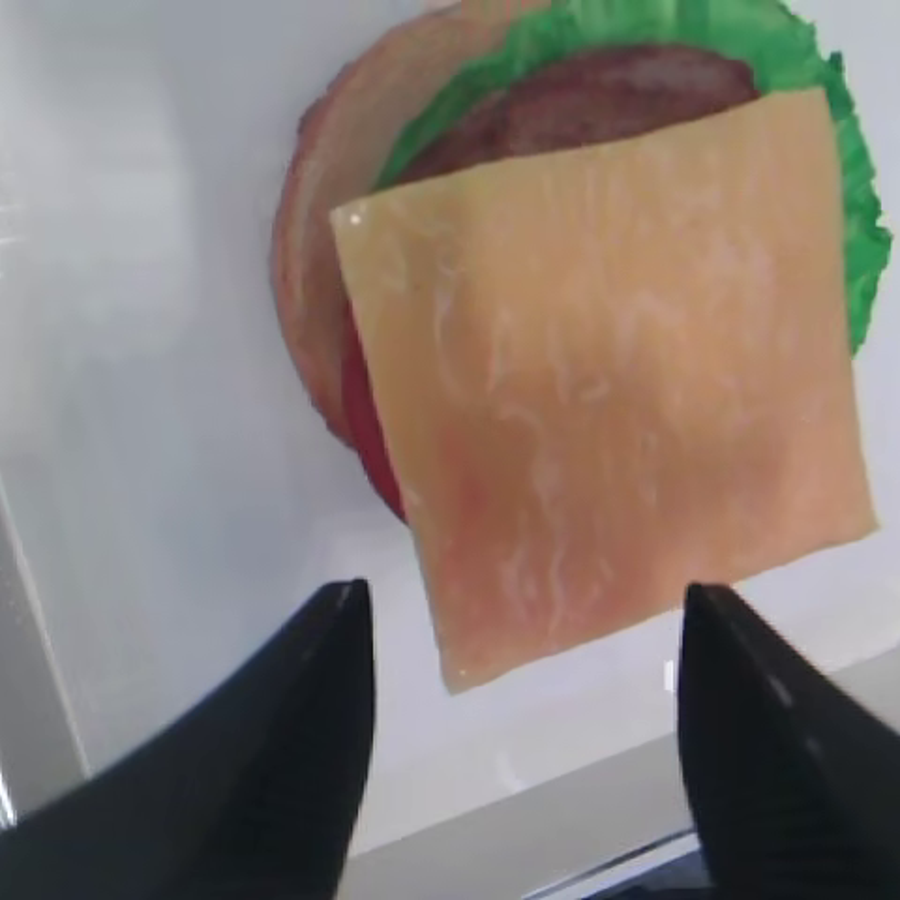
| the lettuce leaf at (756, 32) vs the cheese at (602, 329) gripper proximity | cheese |
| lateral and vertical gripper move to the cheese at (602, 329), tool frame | right by 0.012 m, then up by 0.027 m |
